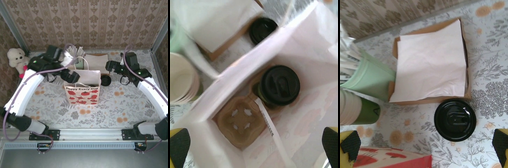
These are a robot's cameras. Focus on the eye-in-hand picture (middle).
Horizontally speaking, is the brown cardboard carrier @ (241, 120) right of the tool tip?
no
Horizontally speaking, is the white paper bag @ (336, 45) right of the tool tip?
yes
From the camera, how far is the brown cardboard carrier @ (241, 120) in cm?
Roughly 36.9 cm from the viewpoint.
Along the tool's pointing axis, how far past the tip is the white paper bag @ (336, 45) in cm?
Approx. 11.4 cm.
